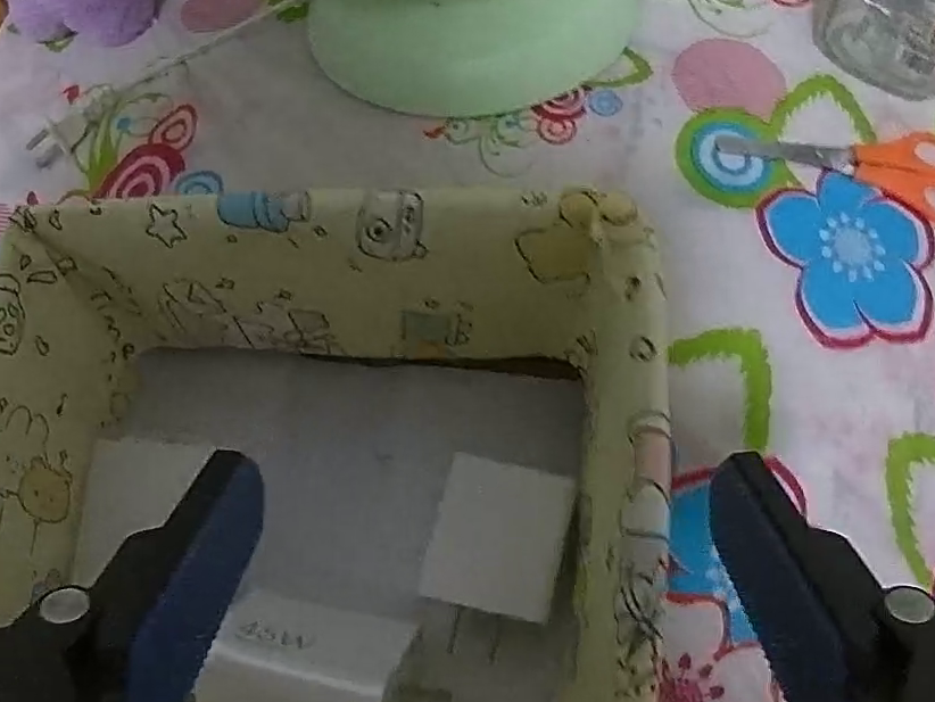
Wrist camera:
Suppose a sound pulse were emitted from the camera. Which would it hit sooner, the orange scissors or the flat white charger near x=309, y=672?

The flat white charger.

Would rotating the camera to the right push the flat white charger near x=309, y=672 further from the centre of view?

Yes.

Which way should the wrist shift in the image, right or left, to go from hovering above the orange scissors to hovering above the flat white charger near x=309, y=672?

Left.

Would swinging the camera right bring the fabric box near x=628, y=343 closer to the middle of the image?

Yes.

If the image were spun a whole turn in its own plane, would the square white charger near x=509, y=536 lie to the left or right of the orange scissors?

Left.

